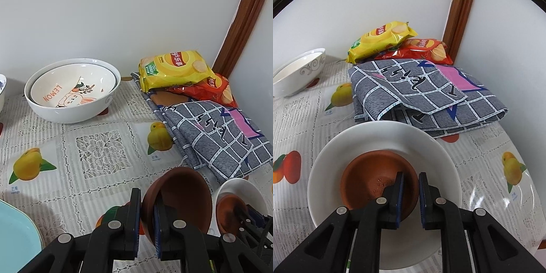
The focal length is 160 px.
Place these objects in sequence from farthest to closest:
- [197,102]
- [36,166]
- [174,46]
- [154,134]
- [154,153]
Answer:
[174,46]
[197,102]
[154,134]
[154,153]
[36,166]

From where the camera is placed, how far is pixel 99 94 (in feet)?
1.125

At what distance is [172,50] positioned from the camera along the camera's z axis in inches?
17.46

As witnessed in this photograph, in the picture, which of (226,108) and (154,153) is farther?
(226,108)

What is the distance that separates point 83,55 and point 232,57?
1.668ft

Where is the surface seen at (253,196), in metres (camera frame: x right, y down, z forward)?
(0.194, 0.096, 0.203)

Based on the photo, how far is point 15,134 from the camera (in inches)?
10.05

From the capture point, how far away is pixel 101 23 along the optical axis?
313 mm

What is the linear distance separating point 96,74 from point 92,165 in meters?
0.217

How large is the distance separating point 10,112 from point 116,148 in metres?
0.273

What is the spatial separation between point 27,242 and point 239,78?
73.2 cm

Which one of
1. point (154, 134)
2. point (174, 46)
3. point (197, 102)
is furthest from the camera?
point (174, 46)

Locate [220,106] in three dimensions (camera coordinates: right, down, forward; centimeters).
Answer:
(20.1, -7.7, 34.9)

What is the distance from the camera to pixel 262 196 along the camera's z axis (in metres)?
0.193

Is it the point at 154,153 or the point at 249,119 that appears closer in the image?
the point at 154,153

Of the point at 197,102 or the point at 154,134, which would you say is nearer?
the point at 154,134

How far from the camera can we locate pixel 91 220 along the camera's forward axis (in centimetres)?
19.3

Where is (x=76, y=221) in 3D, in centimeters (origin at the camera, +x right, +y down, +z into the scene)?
(-8.4, 11.3, 18.7)

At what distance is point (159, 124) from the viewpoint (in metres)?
0.323

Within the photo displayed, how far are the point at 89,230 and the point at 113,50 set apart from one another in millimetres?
404

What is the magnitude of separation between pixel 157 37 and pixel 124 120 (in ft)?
0.897

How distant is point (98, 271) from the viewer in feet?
0.140

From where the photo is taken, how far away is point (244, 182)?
8.24 inches
